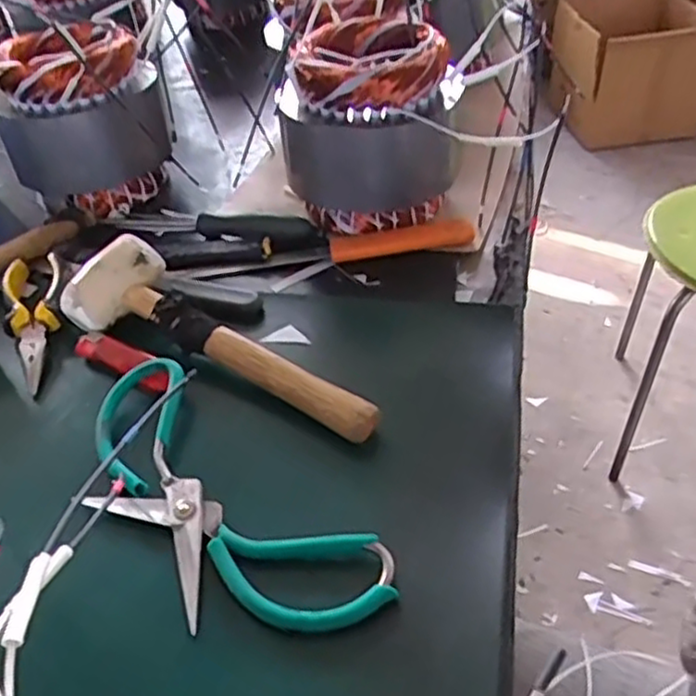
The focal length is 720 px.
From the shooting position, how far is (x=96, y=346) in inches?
20.26

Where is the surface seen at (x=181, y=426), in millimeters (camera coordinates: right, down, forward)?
(-113, 53, 491)

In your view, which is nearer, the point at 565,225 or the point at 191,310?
the point at 191,310

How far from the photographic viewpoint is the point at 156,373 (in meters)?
0.48

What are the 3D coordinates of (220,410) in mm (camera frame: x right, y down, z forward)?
(-88, 43, 497)

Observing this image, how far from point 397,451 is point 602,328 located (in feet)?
4.84

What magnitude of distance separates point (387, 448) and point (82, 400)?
0.21 meters

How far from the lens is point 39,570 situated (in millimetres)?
257

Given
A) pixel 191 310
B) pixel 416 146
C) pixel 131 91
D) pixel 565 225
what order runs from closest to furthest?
pixel 191 310, pixel 416 146, pixel 131 91, pixel 565 225

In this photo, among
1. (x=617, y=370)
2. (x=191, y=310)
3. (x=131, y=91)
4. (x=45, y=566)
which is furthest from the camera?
(x=617, y=370)

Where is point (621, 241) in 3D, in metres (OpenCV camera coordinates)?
(0.821, -0.321, 2.161)

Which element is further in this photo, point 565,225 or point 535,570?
point 565,225

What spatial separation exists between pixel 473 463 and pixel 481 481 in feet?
0.05

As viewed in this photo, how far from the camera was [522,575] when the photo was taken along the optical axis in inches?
47.31

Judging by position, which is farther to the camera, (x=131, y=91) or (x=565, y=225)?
(x=565, y=225)

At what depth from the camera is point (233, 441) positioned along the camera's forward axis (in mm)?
481

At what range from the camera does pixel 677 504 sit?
1.32m

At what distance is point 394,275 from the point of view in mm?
567

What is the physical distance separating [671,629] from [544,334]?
30.25 inches

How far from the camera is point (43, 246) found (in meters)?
0.63

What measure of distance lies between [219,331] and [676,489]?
45.04 inches

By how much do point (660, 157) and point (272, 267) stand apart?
7.561 feet

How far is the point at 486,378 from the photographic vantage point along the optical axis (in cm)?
47.7
